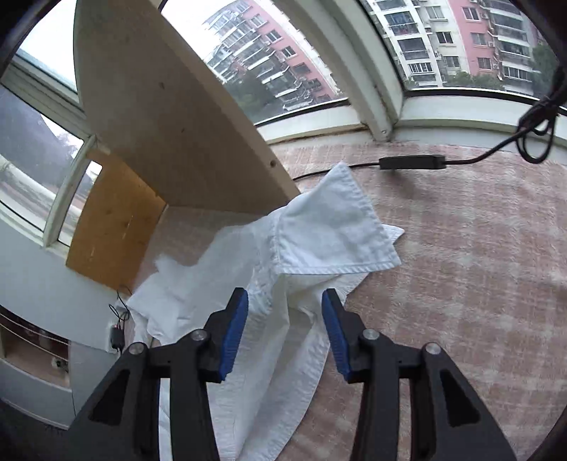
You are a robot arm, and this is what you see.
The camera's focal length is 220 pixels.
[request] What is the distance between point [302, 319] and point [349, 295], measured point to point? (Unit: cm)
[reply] roughly 5.0 centimetres
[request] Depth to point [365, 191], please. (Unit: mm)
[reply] That's 210 millimetres.
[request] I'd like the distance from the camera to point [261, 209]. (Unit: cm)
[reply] That's 30.2 centimetres.
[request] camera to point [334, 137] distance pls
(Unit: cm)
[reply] About 27.0 centimetres.
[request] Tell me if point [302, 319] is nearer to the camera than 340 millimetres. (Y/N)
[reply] Y
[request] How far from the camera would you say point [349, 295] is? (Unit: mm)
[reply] It's about 179 millimetres away.
